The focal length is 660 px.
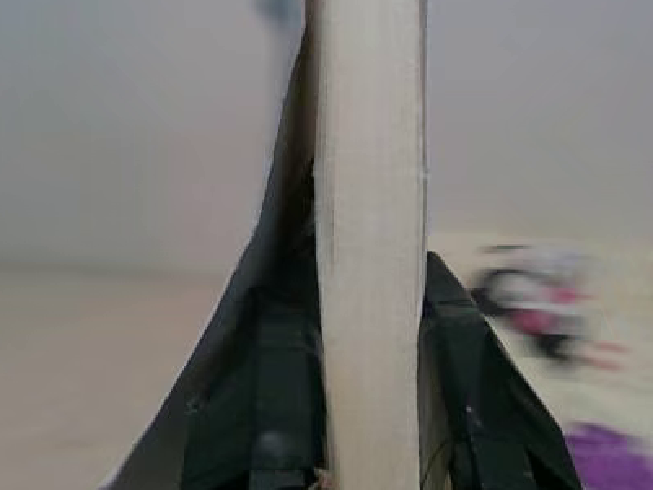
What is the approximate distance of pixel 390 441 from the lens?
0.069 m

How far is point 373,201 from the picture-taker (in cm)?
7.1

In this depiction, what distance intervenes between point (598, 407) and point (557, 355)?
0.104 m

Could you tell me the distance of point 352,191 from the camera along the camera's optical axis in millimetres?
71

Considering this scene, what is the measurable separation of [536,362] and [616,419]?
0.109 m

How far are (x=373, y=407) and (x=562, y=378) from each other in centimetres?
69.5

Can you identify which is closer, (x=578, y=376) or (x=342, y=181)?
(x=342, y=181)

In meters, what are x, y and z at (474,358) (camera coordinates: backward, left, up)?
(-0.068, -0.015, -0.011)

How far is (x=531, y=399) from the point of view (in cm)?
6.9

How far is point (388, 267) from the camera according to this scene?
70 millimetres

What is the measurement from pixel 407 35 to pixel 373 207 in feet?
0.065

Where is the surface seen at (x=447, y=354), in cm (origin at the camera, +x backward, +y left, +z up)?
(-6.7, -1.2, -1.1)

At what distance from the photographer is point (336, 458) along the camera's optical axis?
69 mm

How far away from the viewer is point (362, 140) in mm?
71

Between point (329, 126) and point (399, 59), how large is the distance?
1.1 cm

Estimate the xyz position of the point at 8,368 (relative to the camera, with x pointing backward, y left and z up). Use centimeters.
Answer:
(-85.5, 41.9, -16.3)

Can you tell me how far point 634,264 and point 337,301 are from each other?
35.88 inches

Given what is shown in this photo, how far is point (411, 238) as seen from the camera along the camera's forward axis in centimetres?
7.1

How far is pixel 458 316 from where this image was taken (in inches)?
2.79
